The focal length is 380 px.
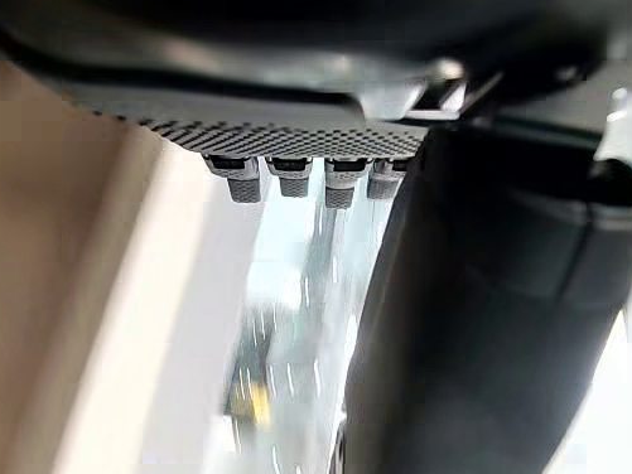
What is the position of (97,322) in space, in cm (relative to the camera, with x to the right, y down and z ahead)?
(-10.6, 4.2, 18.3)

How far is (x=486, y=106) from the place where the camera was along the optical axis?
0.048 metres

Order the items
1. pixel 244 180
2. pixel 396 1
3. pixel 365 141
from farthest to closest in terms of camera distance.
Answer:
pixel 244 180 > pixel 365 141 > pixel 396 1

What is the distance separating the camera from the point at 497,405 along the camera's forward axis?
0.051 m

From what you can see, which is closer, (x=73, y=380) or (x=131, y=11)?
(x=131, y=11)

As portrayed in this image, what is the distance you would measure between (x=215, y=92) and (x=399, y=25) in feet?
0.080

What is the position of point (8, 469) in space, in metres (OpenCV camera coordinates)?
(-0.149, 0.112, 0.175)

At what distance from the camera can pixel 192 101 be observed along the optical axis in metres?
0.056

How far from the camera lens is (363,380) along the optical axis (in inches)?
2.46

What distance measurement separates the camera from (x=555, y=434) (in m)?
0.050

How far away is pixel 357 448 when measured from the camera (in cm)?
6.3

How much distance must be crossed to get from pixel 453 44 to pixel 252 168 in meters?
0.100

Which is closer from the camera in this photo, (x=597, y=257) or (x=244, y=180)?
(x=597, y=257)

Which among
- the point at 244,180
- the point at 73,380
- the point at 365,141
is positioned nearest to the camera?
the point at 365,141

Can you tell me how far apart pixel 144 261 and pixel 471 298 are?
0.638 ft

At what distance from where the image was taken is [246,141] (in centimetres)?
8.0

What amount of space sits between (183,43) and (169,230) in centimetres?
20.2

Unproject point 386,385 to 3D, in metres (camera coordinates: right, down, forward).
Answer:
(0.011, 0.023, 0.057)

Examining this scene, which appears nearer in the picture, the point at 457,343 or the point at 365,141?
the point at 457,343

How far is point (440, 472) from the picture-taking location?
0.183ft

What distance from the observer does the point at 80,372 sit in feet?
0.581

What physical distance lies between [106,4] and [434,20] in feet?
0.117
